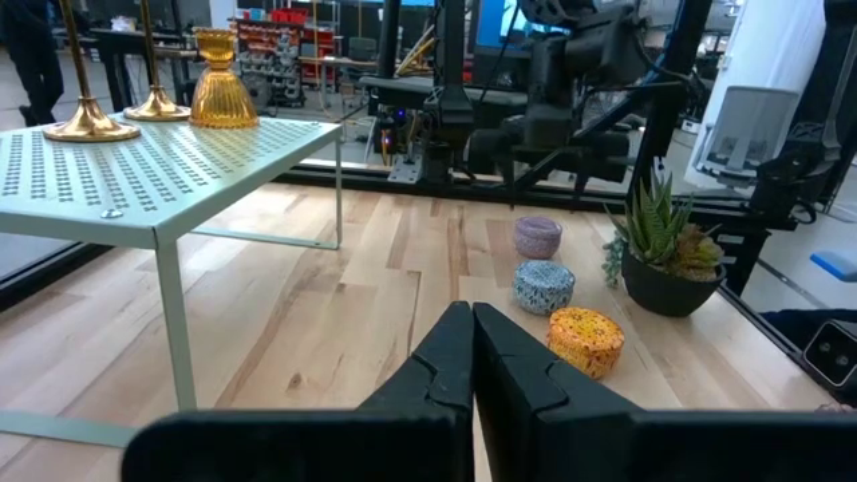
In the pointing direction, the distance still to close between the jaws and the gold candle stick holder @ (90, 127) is 29 cm.
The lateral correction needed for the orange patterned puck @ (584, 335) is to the right.
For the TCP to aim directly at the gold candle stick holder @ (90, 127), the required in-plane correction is 31 cm left and 2 cm up.
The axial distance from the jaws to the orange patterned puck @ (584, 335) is 22 cm.
